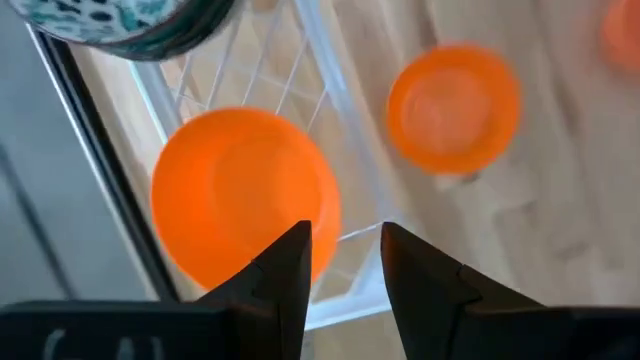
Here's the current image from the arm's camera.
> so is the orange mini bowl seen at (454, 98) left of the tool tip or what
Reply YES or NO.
NO
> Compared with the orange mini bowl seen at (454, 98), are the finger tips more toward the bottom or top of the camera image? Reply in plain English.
The finger tips are nearer the bottom of the camera image than the orange mini bowl seen at (454, 98).
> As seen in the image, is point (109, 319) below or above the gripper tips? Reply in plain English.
Point (109, 319) appears below the gripper tips in the image.
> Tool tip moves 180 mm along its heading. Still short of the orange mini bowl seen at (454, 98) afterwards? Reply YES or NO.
YES
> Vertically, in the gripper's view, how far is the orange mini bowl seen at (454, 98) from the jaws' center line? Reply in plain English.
The up/down move of the end effector in its own frame that lines it up with the orange mini bowl seen at (454, 98) is 23 mm up.
